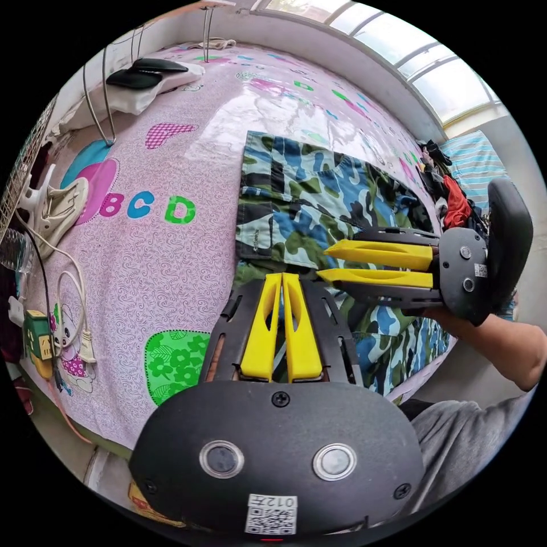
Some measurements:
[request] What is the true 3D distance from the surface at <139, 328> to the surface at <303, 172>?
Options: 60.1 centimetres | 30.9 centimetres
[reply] 30.9 centimetres
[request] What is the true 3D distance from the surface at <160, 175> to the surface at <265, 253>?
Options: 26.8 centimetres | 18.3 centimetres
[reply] 18.3 centimetres
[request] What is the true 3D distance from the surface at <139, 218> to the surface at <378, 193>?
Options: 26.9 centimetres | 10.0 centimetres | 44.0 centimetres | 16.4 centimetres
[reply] 44.0 centimetres
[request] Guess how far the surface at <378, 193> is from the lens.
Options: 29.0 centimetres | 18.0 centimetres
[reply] 29.0 centimetres
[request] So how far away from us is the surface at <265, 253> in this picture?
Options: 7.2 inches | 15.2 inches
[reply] 7.2 inches
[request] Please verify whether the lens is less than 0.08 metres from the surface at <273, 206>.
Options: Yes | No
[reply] No
